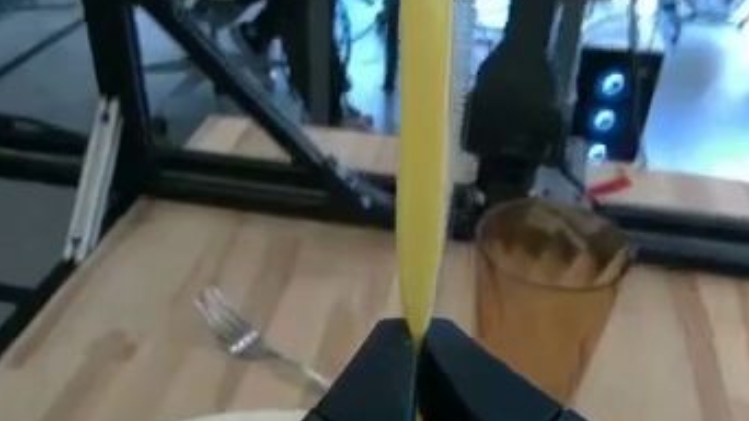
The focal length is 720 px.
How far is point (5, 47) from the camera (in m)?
3.124
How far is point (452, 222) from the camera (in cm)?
66.5
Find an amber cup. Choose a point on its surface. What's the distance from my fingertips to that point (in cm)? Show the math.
Where the fingertips would meet: at (431, 358), depth ≈ 10.9 cm
Amber cup: at (552, 255), depth ≈ 44.1 cm
Ahead = object depth - fingertip depth = 44.1 - 10.9 = 33.2 cm
Right of the fingertips ≈ 10.7 cm
Down from the fingertips ≈ -0.7 cm
Straight-line distance = sqrt(ahead^2 + right^2 + down^2) = sqrt(33.2^2 + 10.7^2 + (-0.7)^2) = 34.9 cm
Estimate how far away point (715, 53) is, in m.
3.246
